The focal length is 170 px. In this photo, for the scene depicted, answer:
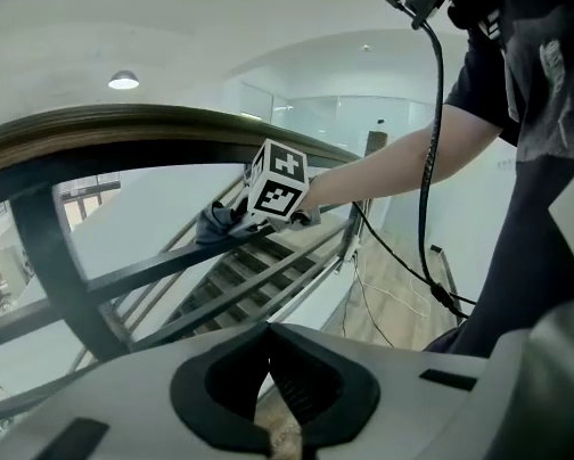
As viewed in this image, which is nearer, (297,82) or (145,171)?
(145,171)

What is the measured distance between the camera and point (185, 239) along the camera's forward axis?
1663 millimetres

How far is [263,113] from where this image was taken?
125.76 inches

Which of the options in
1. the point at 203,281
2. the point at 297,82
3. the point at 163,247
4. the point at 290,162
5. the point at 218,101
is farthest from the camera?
the point at 297,82

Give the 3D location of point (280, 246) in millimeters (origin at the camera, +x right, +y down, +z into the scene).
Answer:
(-71, 190, 1963)

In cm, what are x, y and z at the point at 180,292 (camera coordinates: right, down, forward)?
(-126.9, 74.3, 174.5)

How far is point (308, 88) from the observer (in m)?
3.045

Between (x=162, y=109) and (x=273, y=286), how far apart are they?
1.830 m

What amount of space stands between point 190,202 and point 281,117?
305.5 centimetres

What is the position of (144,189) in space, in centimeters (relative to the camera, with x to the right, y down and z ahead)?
(-128.7, -39.3, 124.3)

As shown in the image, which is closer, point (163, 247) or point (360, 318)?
point (360, 318)

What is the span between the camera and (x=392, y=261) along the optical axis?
6.531 ft

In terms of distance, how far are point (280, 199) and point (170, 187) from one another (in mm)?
1680

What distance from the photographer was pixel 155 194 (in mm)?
1337

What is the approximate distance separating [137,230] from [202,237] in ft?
5.170

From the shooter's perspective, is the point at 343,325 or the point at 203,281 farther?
the point at 203,281

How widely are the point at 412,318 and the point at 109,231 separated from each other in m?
2.731

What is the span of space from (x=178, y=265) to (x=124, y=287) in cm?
10.1

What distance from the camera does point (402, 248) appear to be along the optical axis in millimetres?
2399

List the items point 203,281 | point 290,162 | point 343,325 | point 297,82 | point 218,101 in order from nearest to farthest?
point 290,162 < point 343,325 < point 203,281 < point 218,101 < point 297,82

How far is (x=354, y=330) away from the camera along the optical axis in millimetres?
1063

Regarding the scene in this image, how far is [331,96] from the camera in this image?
9.403 ft

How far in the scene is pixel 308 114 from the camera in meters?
3.271
